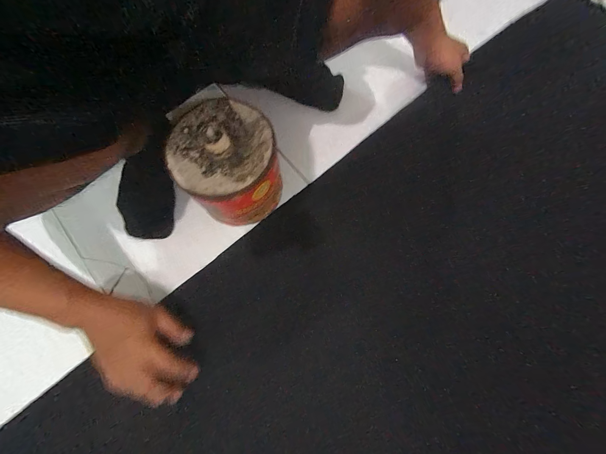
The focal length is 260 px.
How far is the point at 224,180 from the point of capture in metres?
0.341

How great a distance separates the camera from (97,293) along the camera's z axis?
334 mm

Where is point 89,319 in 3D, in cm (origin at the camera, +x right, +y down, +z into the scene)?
(-26.9, 11.7, 33.2)

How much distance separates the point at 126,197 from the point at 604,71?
1106mm

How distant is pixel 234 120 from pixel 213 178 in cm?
8.8

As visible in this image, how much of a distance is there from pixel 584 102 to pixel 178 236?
3.331 feet

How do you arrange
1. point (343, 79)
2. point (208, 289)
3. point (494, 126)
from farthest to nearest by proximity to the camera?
point (494, 126) → point (343, 79) → point (208, 289)

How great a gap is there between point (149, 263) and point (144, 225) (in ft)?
0.227

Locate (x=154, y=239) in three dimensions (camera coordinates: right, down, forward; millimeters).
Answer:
(-265, 23, 472)

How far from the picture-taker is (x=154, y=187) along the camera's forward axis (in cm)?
47.9

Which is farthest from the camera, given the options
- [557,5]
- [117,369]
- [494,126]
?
[494,126]

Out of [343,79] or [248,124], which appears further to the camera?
[343,79]

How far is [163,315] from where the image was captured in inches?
14.74

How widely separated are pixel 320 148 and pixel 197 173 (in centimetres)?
26.1

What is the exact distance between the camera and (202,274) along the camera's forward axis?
1.509 ft

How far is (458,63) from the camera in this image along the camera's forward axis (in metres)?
0.495

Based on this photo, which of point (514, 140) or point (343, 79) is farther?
point (514, 140)

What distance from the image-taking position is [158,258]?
464 mm

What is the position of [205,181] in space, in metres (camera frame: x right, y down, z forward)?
(-0.127, -0.060, 0.343)

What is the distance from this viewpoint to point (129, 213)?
18.75 inches

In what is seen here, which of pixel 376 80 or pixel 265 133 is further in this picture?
pixel 376 80

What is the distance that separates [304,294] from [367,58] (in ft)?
1.667

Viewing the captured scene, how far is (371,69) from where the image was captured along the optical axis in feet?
1.827
